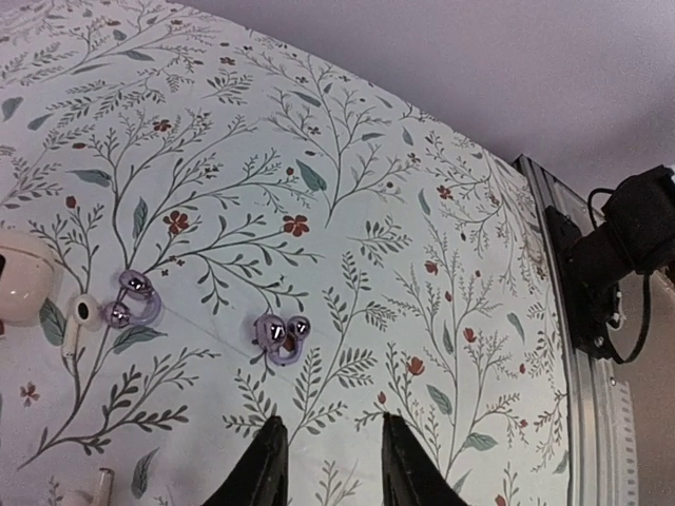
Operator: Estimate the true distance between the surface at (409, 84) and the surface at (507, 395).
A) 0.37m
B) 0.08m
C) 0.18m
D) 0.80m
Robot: A) 0.37m
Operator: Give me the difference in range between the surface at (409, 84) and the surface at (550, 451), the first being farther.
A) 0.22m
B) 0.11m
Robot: A) 0.22m
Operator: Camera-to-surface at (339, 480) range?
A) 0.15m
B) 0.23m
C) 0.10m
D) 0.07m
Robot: A) 0.15m
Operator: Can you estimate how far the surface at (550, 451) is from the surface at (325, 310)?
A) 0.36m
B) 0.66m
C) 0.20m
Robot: C) 0.20m
